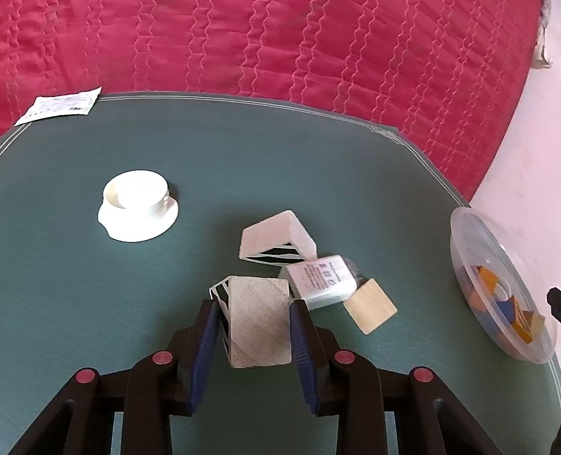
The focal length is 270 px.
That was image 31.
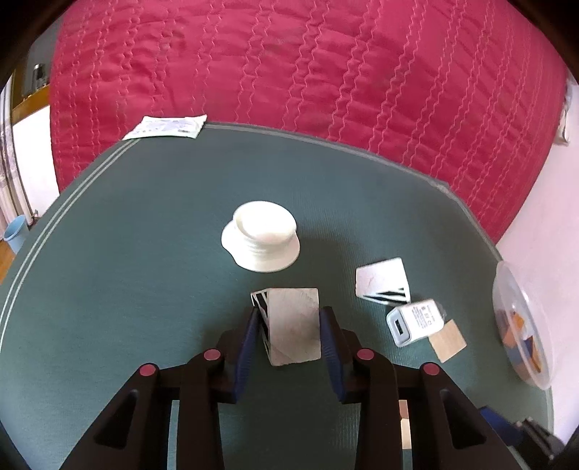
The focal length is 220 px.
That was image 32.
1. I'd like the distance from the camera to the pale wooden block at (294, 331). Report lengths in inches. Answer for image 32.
4.4 inches or so.
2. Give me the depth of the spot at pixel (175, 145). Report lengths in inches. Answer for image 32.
About 11.1 inches from the camera.
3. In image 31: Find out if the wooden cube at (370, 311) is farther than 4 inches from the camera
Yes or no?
yes
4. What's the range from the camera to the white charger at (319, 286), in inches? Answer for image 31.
6.2 inches.
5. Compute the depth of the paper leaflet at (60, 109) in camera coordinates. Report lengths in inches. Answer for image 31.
Around 11.0 inches.
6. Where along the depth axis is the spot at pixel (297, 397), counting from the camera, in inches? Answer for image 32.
Looks like 4.3 inches.
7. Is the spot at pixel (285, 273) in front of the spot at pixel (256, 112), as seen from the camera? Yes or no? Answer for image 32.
yes
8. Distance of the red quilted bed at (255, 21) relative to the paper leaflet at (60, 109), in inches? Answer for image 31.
That's roughly 14.1 inches.
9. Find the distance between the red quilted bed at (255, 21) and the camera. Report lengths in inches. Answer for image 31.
Estimated at 14.3 inches.
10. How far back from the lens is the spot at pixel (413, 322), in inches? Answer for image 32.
5.5 inches.
